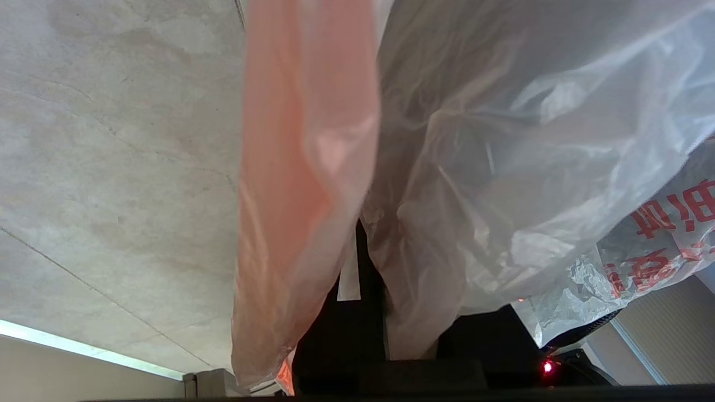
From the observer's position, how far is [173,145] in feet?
1.151

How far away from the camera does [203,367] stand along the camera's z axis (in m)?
0.795

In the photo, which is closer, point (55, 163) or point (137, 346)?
point (55, 163)

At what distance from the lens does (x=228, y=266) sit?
0.525 metres

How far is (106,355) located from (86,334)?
10.2 cm

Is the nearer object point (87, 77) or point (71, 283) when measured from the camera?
point (87, 77)

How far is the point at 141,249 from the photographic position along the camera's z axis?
44.7cm

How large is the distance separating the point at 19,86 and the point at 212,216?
0.695 feet

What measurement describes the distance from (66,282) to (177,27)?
374 mm

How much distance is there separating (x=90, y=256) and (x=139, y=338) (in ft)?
0.812

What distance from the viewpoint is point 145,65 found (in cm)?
28.9

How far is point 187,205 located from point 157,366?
0.500 m

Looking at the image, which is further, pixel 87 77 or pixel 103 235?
pixel 103 235

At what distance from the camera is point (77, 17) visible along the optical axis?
9.96 inches

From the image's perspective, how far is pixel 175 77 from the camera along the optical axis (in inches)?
11.93

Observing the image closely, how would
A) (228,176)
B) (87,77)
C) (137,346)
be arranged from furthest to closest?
(137,346)
(228,176)
(87,77)

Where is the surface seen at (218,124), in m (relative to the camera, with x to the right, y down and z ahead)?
(-0.134, -0.079, 0.349)

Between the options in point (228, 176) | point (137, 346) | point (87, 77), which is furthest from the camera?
point (137, 346)

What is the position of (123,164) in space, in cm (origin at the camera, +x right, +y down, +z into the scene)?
(-22.8, -4.1, 35.1)

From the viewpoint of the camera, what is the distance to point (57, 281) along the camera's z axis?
449mm

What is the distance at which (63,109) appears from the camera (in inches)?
11.68

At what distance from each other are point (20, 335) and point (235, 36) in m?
0.560

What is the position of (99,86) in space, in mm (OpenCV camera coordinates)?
(-208, -97, 291)
